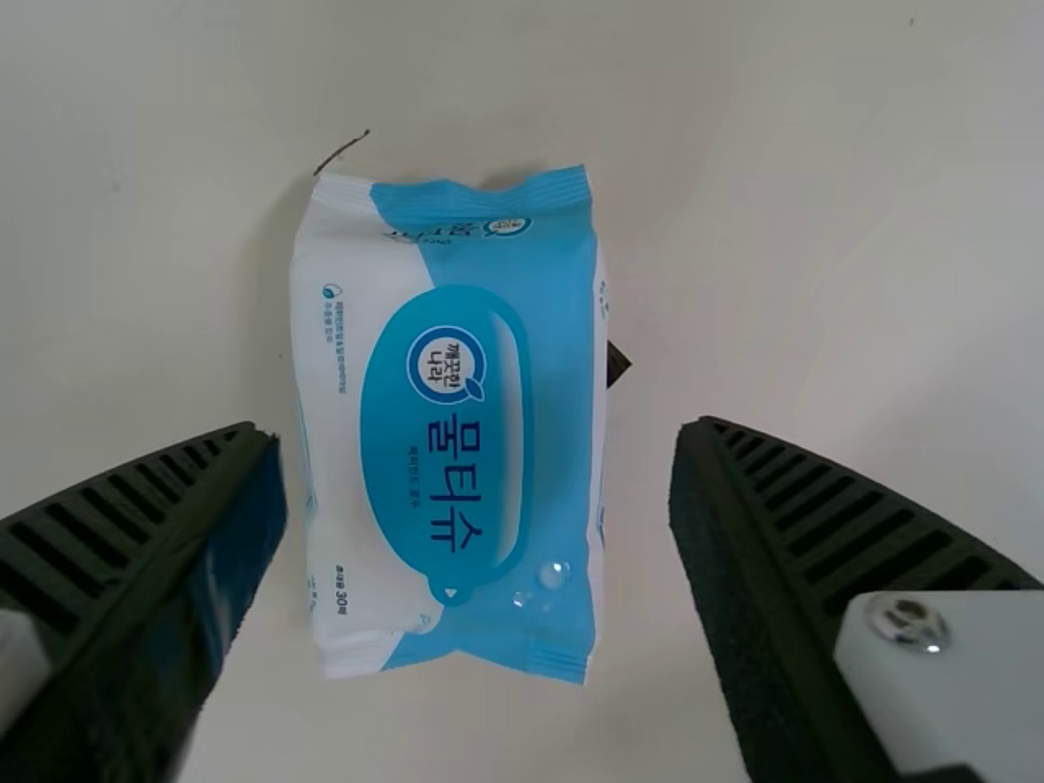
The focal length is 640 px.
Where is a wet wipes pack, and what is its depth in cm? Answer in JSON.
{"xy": [451, 302], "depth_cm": 15.5}
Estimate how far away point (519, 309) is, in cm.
15.4
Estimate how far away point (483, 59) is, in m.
0.195
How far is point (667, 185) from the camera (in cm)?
19.9
